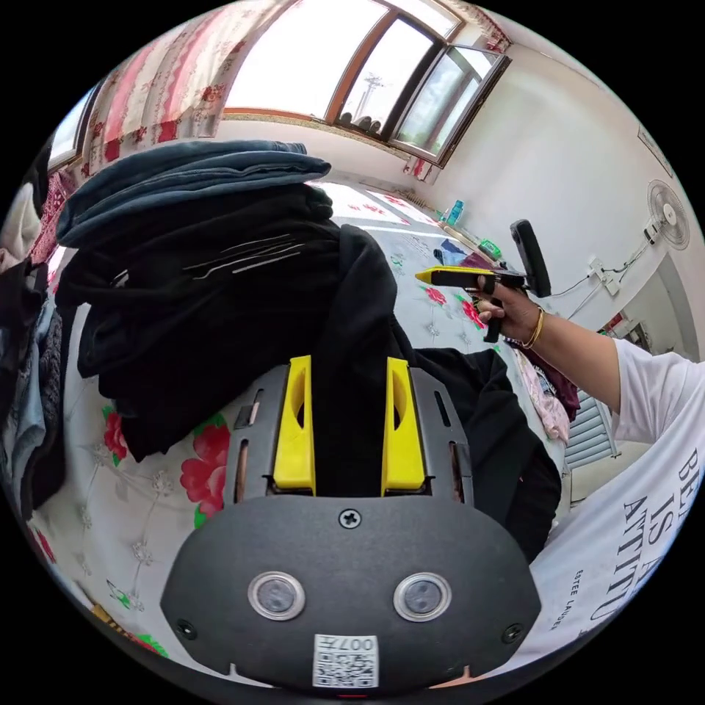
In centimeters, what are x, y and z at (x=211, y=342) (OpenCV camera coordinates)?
(-12.3, -1.4, 15.3)

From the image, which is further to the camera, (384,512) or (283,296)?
(283,296)

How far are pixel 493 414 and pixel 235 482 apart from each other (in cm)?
36.1

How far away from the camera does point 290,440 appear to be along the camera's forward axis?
72 millimetres

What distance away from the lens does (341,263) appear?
0.220 meters

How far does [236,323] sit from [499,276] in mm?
303

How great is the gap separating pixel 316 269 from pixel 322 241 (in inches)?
1.52

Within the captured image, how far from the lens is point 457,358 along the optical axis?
0.363m

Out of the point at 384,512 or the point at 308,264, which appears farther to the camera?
the point at 308,264

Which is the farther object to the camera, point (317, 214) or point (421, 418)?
point (317, 214)

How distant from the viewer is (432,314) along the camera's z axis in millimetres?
470

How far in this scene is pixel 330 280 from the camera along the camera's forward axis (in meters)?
0.212

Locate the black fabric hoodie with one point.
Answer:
[367,294]

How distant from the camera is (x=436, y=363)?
13.90 inches

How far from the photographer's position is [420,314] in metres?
0.451

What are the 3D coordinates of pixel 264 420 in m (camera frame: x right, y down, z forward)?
(-0.037, 0.025, 0.078)

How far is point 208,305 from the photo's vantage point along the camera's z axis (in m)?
0.141

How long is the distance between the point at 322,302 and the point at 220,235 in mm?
120
